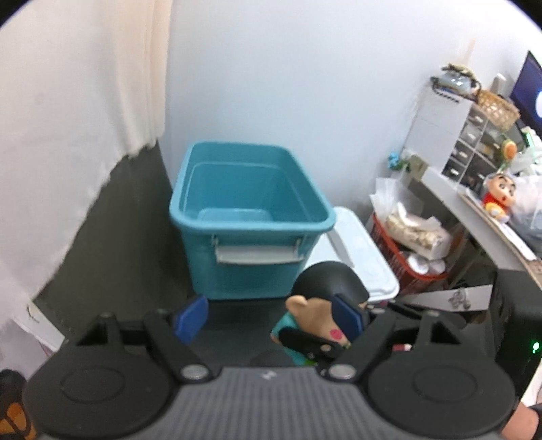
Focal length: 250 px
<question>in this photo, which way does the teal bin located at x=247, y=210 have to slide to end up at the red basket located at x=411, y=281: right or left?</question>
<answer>right</answer>
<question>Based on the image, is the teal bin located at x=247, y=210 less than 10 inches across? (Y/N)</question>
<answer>Y</answer>
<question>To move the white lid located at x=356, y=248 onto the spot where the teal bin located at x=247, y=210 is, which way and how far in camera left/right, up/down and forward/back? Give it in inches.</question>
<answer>8.7 inches left, then 3.2 inches up, then 2.6 inches forward</answer>
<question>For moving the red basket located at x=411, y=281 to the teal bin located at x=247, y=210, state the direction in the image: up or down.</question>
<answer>up</answer>
